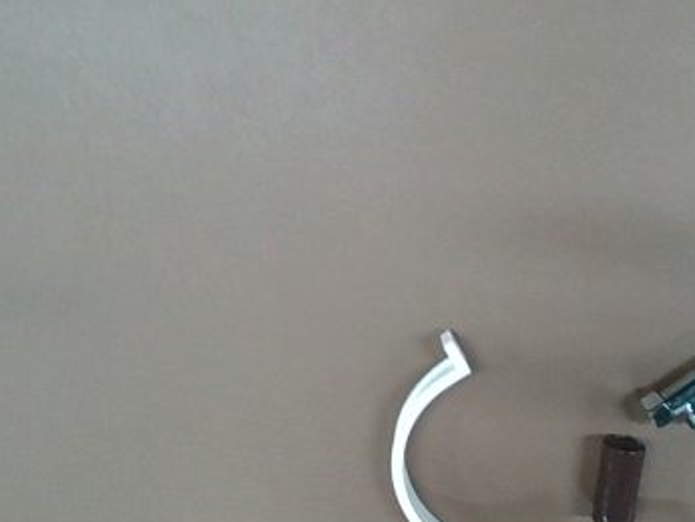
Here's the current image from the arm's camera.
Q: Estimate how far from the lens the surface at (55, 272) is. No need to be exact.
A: The surface at (55, 272) sits about 55 centimeters away.
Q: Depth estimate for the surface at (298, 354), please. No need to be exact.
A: 54 centimeters.
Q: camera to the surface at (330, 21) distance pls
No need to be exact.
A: Roughly 50 centimeters.
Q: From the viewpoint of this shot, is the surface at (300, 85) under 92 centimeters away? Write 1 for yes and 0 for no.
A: 1
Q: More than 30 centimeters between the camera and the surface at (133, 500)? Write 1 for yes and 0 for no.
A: 1
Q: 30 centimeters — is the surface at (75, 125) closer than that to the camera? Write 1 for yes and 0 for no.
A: 0
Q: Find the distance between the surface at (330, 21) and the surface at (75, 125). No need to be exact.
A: The distance is about 17 centimeters.
